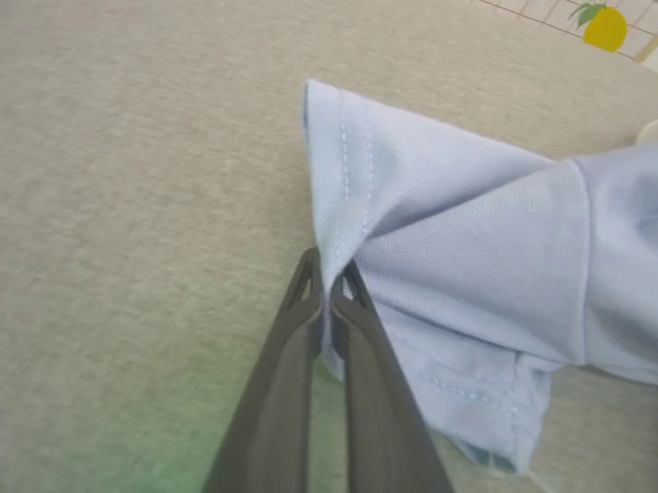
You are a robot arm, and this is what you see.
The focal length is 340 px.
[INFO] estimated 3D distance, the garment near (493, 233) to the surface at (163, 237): 0.11 m
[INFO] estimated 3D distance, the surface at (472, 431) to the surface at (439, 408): 0.01 m
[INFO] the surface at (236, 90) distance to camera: 0.15 m
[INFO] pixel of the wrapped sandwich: not in view
